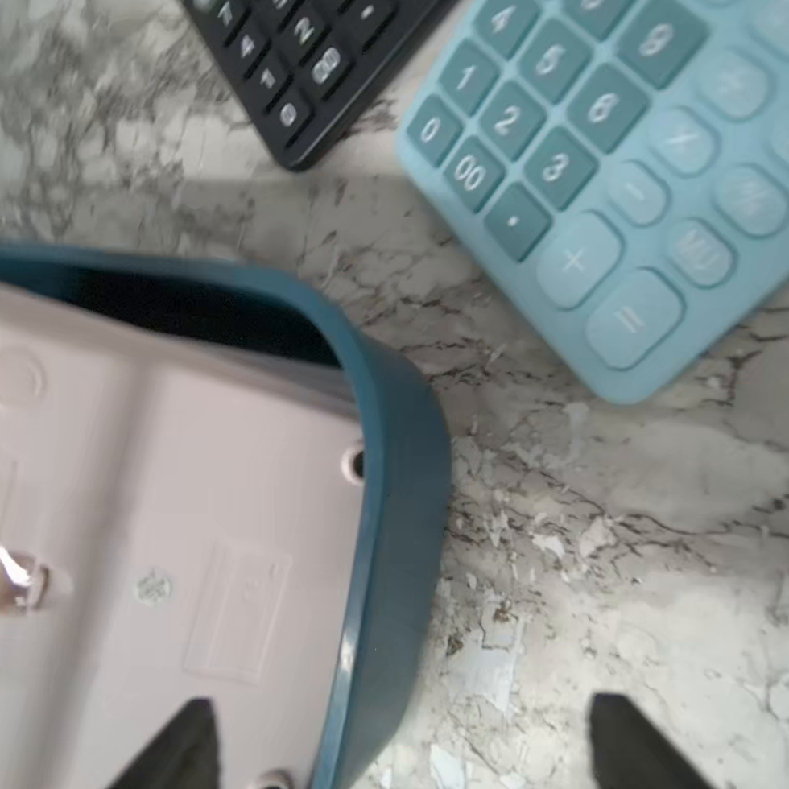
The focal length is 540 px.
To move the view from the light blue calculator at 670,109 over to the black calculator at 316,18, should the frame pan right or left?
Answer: left
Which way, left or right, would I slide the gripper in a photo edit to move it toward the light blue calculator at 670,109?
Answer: right
